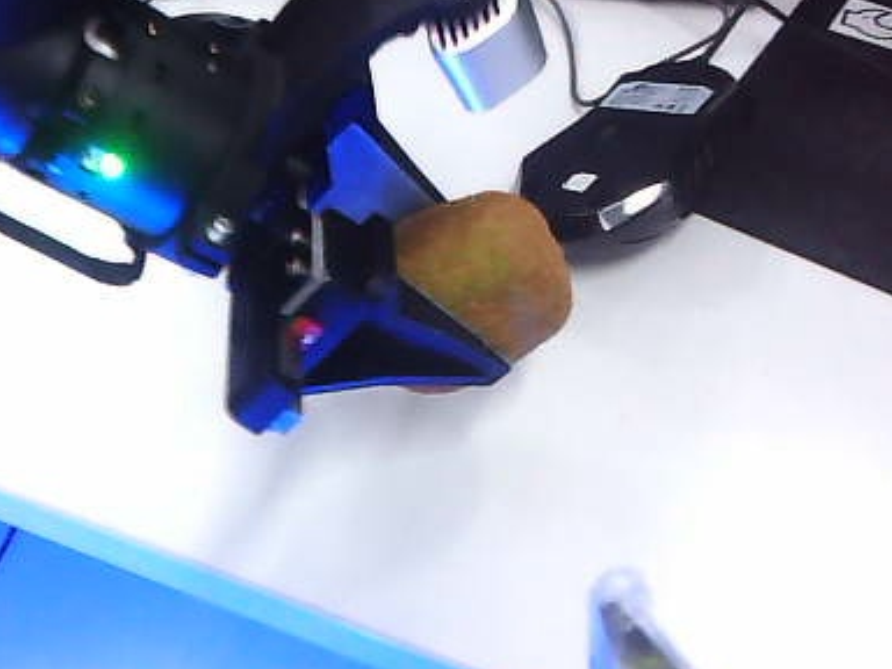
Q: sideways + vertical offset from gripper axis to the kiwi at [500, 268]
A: The sideways and vertical offset from the gripper's axis to the kiwi at [500, 268] is 2.2 inches to the right and 4.2 inches down.
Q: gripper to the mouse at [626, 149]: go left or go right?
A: right
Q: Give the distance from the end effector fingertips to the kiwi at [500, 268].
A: The fingertips are 9.4 inches from the kiwi at [500, 268].
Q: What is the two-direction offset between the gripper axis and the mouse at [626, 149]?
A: To center the mouse at [626, 149] on the tool axis, the gripper moves 4.6 inches to the right and 4.6 inches down.
